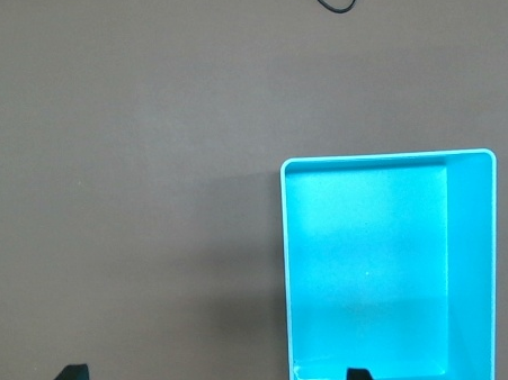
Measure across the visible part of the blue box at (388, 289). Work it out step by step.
Real size ≈ 25.3 cm
Edge pixels: (287, 293), (495, 285)
Size in pixels = √((495 - 287)² + (293 - 285)²) = 208 px
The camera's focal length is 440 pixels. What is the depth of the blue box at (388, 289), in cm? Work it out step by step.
Distance from the camera = focal length × real size / size in pixels = 440 × 25.3 / 208 = 53.5 cm
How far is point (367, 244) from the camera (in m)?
0.59
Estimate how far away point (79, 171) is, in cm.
58.4
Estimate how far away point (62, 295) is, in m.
0.60
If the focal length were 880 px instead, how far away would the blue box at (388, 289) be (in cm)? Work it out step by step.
Distance from the camera = focal length × real size / size in pixels = 880 × 25.3 / 208 = 107.0 cm
